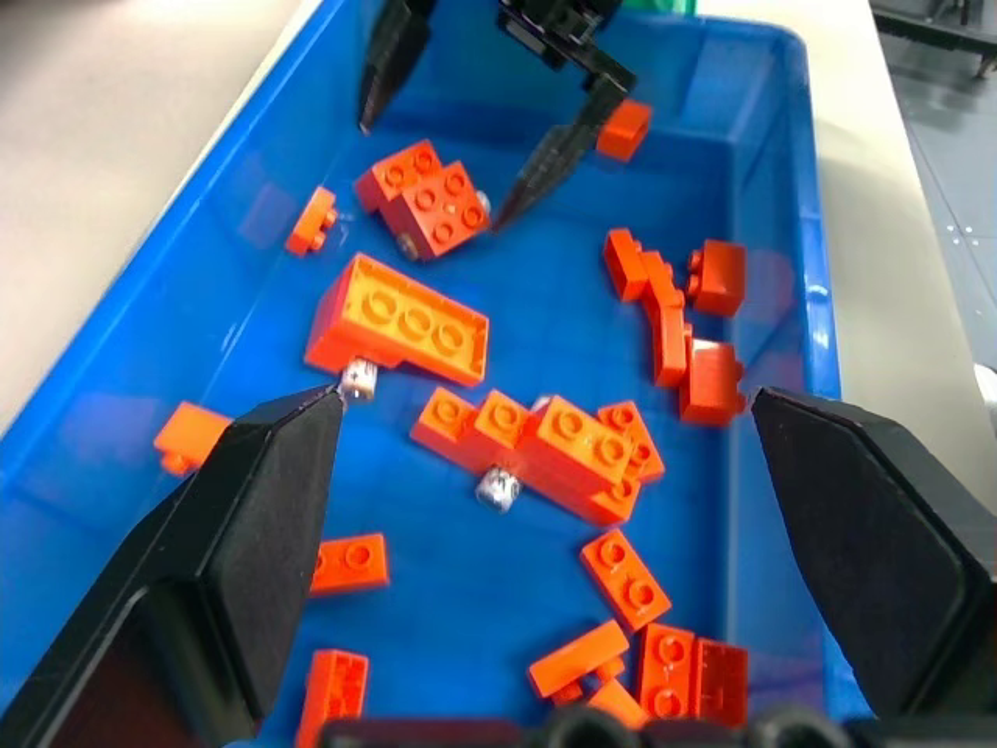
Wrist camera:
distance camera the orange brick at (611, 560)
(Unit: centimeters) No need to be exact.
20 centimeters

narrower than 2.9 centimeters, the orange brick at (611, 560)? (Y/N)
Y

